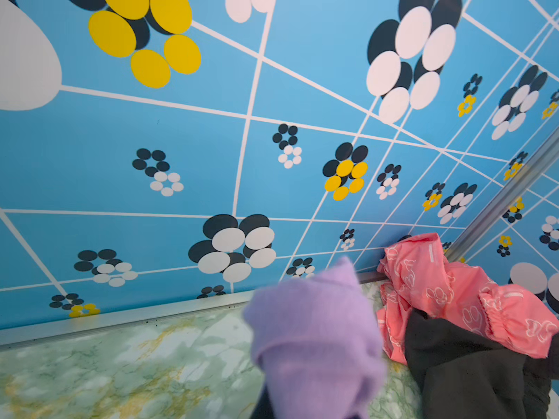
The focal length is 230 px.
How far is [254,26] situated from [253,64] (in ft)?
0.110

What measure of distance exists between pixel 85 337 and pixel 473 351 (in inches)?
25.27

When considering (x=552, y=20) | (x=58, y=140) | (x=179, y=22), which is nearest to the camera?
(x=179, y=22)

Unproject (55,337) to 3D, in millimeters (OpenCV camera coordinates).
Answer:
(-319, 170, 387)

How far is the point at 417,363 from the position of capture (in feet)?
1.478

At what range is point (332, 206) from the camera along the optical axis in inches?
17.91

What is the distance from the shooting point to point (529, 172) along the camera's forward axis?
21.90 inches

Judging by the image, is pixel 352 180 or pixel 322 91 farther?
pixel 352 180

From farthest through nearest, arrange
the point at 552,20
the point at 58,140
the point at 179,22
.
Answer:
the point at 552,20, the point at 58,140, the point at 179,22

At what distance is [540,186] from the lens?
0.552 m

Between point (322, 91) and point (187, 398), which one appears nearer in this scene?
point (322, 91)

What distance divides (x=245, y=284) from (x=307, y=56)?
0.418 metres

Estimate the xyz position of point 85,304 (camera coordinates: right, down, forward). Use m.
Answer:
(-0.303, 0.139, 0.415)

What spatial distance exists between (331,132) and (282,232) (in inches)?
7.85

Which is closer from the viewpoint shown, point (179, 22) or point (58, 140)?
point (179, 22)

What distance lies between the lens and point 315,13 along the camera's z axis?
0.242 m

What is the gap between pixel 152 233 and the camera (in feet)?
1.213

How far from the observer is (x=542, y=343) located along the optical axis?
0.376 metres

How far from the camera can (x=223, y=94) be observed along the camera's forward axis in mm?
273

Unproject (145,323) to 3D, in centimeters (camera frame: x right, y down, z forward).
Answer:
(-21.6, 17.4, 42.2)

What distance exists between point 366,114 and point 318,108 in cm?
8.5

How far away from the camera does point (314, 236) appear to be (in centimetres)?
49.5

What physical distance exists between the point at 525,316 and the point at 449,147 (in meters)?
0.314
